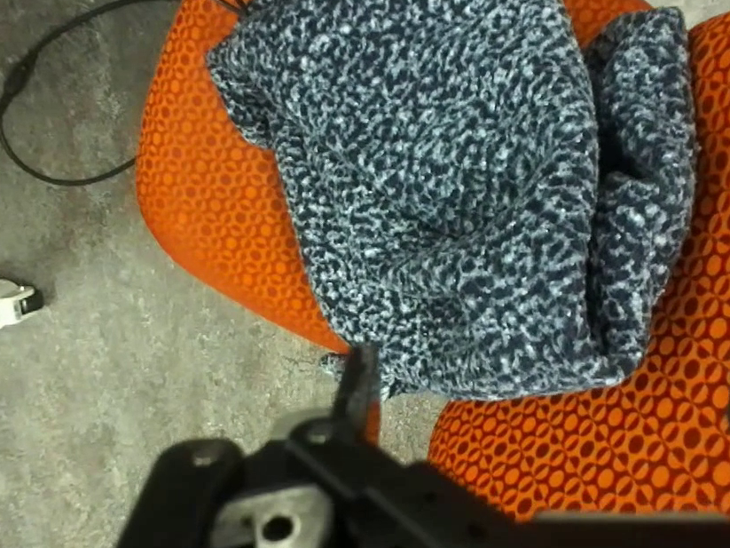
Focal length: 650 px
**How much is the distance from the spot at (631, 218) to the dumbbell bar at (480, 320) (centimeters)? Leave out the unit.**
Not in frame

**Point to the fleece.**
(440, 158)

